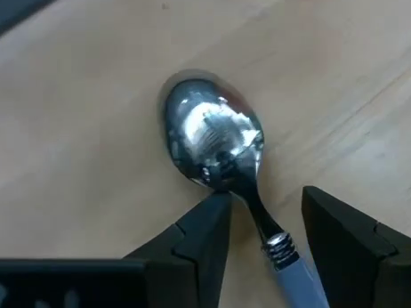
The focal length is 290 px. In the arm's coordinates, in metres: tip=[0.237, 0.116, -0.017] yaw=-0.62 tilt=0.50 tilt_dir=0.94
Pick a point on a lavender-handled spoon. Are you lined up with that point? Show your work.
Lavender-handled spoon: pixel (225, 157)
Where the gripper would land: (270, 200)
Error right in the image ≈ -0.016 m
Error up in the image ≈ 0.014 m
Image right, in the arm's axes = (cos(yaw), sin(yaw)) = (cos(-0.62), sin(-0.62)) = (0.814, -0.581)
Image up, in the arm's axes = (-sin(yaw), cos(yaw)) = (0.581, 0.814)
Move = error right * image right + error up * image up = -0.016 * (0.814, -0.581) + 0.014 * (0.581, 0.814) = (-0.005, 0.021) m
New position = tip + move = (0.237, 0.116) + (-0.005, 0.021) = (0.232, 0.137) m
Length of the move = sqrt((-0.005)^2 + 0.021^2) = 0.022 m
Lined up (within 0.02 m)? 0.022 >= 0.02, so no
